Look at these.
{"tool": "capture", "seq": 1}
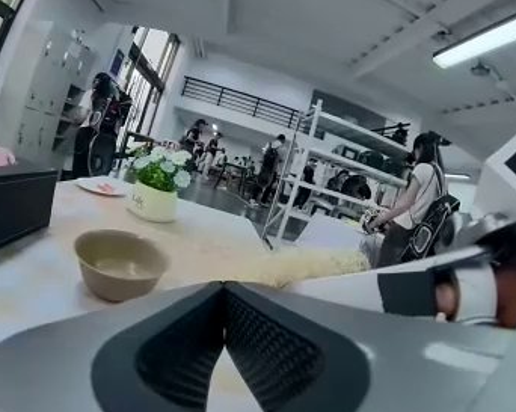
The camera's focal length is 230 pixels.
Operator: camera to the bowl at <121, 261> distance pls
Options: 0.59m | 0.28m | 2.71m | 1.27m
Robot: 0.28m
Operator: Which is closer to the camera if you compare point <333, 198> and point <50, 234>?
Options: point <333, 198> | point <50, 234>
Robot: point <50, 234>
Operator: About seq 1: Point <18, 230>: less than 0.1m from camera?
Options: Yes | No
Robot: No
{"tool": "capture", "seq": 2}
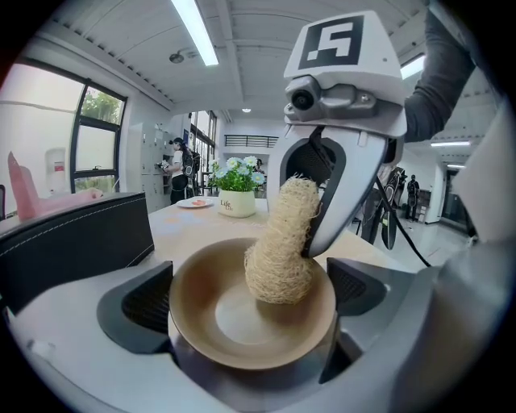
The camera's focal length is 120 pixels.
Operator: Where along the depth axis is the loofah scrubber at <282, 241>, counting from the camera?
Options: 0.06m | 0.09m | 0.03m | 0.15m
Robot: 0.09m
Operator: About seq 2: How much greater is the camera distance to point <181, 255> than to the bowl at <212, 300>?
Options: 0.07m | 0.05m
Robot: 0.07m
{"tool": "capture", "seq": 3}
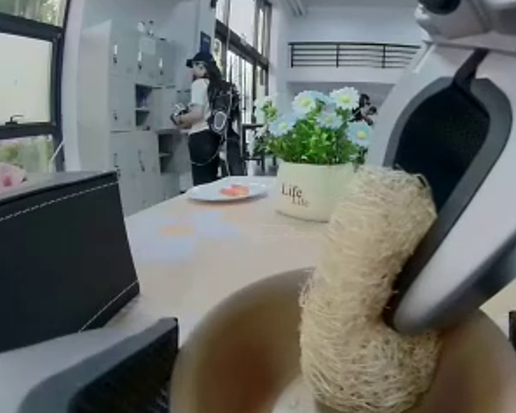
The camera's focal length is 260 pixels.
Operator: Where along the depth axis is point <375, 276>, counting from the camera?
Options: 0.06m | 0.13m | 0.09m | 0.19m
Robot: 0.09m
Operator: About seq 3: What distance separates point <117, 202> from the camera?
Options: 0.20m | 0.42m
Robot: 0.20m
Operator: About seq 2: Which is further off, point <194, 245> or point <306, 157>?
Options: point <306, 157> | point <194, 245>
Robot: point <194, 245>
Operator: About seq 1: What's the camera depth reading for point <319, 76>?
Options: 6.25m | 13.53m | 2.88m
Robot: 2.88m
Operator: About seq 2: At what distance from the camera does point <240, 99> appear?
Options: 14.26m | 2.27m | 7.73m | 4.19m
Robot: 2.27m
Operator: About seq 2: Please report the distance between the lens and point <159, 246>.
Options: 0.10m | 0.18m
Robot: 0.18m
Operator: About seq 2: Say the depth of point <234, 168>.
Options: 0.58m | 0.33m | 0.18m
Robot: 0.33m
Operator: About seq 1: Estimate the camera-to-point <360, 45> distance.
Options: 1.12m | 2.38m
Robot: 2.38m
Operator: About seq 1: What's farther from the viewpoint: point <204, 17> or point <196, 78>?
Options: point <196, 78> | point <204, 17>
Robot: point <196, 78>
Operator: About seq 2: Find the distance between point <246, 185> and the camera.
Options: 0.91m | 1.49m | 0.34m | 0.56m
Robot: 0.34m
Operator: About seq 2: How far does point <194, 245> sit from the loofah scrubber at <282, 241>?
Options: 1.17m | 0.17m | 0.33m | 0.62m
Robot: 0.17m
